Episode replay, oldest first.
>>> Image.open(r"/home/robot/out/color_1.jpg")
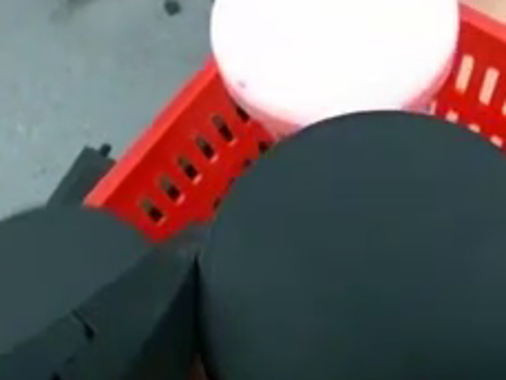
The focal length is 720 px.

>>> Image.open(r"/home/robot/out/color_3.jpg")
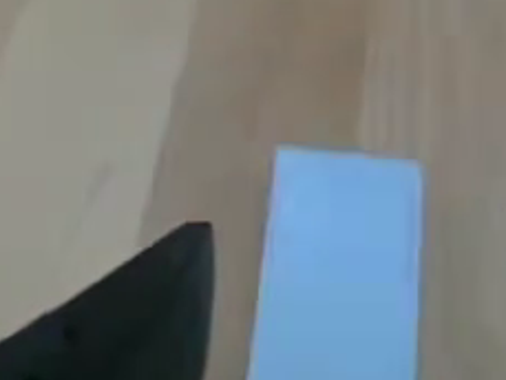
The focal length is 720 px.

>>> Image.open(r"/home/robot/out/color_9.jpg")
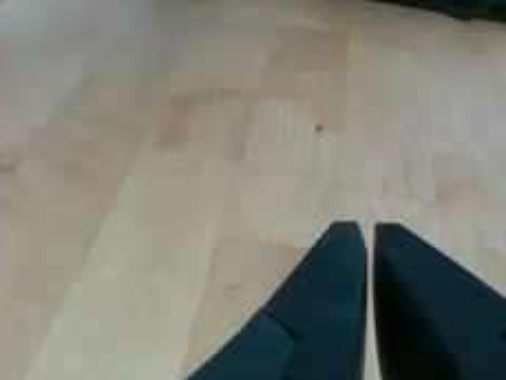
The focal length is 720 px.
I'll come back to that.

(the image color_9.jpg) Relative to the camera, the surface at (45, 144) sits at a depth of 0.332 m.
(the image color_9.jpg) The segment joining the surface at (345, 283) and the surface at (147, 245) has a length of 0.210 m.
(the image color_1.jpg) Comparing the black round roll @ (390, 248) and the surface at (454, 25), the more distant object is the surface at (454, 25).
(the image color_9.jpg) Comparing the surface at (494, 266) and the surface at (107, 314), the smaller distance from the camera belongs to the surface at (107, 314).
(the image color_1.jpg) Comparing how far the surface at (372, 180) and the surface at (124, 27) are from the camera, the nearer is the surface at (372, 180).
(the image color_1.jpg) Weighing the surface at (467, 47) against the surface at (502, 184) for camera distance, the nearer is the surface at (502, 184).
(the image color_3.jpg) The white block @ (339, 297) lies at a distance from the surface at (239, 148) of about 0.050 m.
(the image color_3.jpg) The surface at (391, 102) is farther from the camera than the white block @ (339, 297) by 0.036 m.
